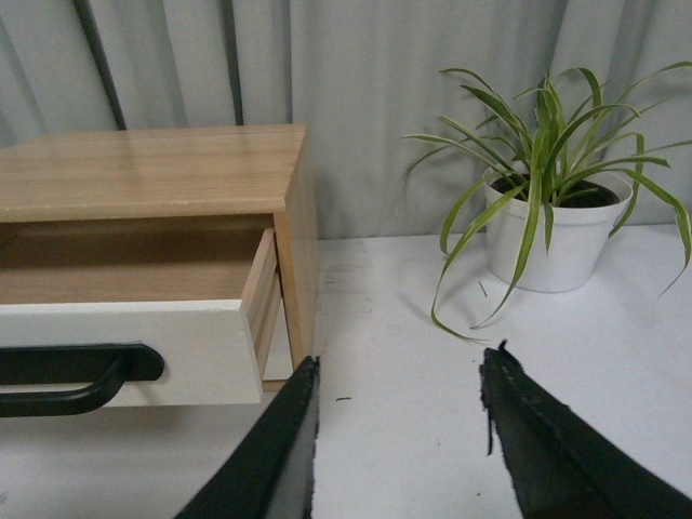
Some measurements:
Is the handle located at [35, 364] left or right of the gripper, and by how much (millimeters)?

188 millimetres left.

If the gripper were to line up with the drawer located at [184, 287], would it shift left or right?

Left.

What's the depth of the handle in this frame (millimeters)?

Roughly 246 millimetres.

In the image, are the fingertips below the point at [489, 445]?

No.

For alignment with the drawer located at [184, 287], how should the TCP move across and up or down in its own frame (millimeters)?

149 millimetres left, then 134 millimetres down.

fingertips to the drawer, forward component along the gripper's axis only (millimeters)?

Roughly 237 millimetres.

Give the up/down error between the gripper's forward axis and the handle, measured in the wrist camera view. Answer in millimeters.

103 millimetres down.

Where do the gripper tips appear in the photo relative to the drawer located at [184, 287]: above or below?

Below.

